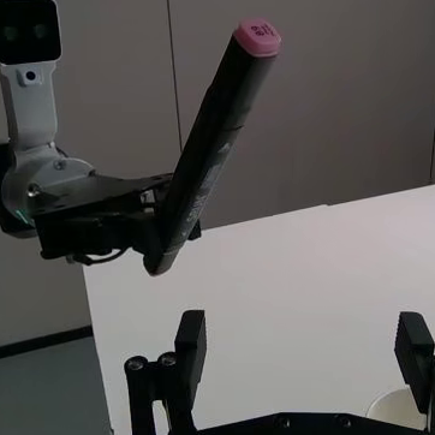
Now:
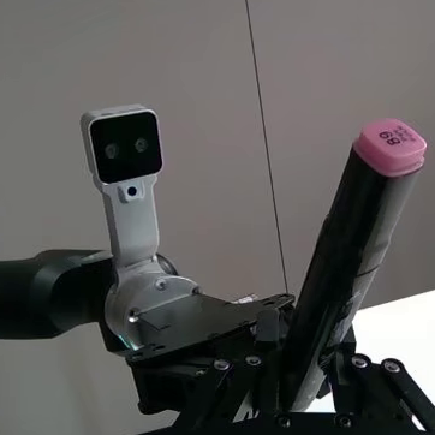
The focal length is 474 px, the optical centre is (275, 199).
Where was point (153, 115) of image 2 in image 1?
[53, 3]
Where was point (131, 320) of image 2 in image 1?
[30, 194]
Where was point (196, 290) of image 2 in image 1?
[93, 172]
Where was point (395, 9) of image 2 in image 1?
out of view
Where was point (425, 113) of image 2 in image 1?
[331, 39]
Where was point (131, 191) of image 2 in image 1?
[30, 76]
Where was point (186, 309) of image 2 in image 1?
[83, 185]
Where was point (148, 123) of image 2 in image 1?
[47, 9]
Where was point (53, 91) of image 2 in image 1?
out of view
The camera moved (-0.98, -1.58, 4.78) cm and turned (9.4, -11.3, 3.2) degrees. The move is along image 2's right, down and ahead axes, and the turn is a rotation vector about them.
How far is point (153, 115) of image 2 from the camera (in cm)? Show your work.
Match in image 1: (53, 3)
Lens distortion: small
With the camera's turn undone = (53, 3) rotated by (-9.4, 11.3, -3.2) degrees = (159, 108)
Disparity in y = 108 - 115 = -7 px, too small to triangulate
Depth ≈ 29.7 cm
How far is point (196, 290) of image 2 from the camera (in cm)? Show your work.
Match in image 1: (93, 172)
Lens distortion: small
With the camera's turn undone = (93, 172) rotated by (-9.4, 11.3, -3.2) degrees = (194, 257)
Disparity in y = 257 - 290 = -33 px
Pixels from centre = 257 - 199 = 58 px
Depth = (focal length * move down - pixels from centre * move ahead) / disparity = (474 * (-1.58) - 58 * 4.78) / (-33) = (-748.92 - 277.24) / (-33) = -1026.16 / (-33) = 31.1 cm
